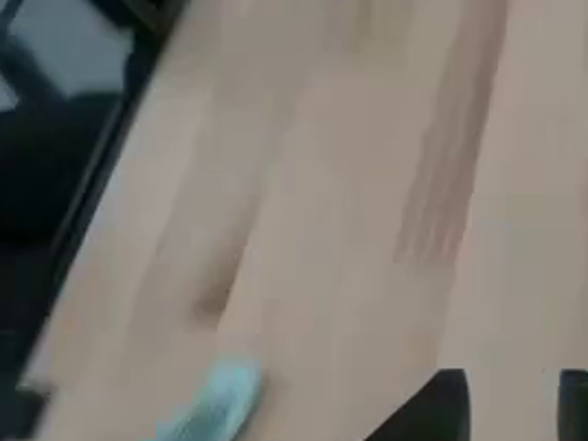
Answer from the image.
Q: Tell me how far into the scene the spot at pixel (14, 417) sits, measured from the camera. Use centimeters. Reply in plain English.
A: The spot at pixel (14, 417) appears at a camera distance of 32.2 centimeters.
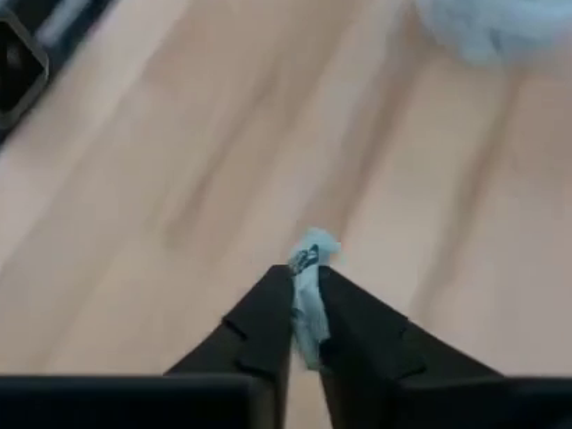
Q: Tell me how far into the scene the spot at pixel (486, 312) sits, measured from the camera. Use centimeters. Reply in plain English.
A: The spot at pixel (486, 312) appears at a camera distance of 19.1 centimeters.
